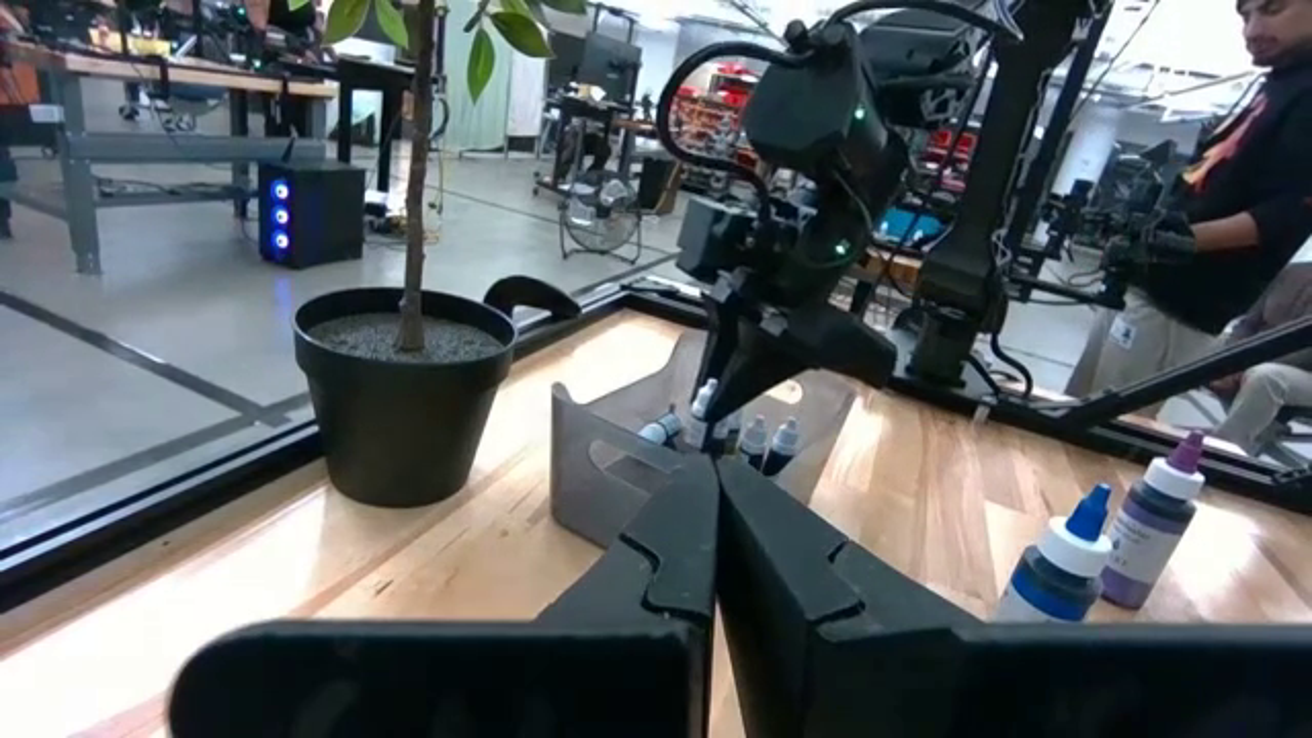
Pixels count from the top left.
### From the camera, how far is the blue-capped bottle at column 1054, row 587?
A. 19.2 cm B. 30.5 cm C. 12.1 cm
B.

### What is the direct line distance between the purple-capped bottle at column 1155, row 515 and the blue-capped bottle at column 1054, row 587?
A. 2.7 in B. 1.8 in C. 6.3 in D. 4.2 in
C.

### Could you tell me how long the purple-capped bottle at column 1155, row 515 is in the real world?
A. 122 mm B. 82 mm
A.

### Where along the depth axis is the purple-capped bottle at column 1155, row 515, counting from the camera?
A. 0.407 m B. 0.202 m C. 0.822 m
A.

